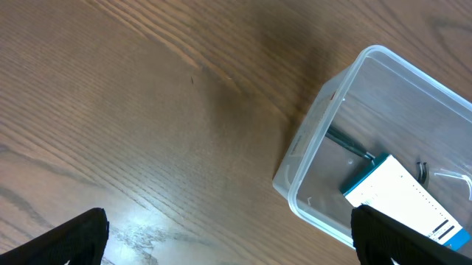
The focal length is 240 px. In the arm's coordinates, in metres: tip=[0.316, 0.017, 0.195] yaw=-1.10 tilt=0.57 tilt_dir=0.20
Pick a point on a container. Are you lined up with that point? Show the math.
Container: pixel (384, 102)
Going straight down, the gripper lands at: (209, 174)
Error right in the picture ≈ 0.248 m
Error up in the picture ≈ 0.102 m
Picture right, in the arm's axes = (cos(yaw), sin(yaw)) = (cos(-1.10), sin(-1.10)) = (0.454, -0.891)
Picture up, in the arm's axes = (-sin(yaw), cos(yaw)) = (0.891, 0.454)
Move = error right * picture right + error up * picture up = 0.248 * (0.454, -0.891) + 0.102 * (0.891, 0.454) = (0.203, -0.175) m
New position = tip + move = (0.316, 0.017) + (0.203, -0.175) = (0.519, -0.158) m
Distance to move = sqrt(0.203^2 + (-0.175)^2) = 0.268 m
Lined up (within 0.02 m)? 0.268 >= 0.02, so no
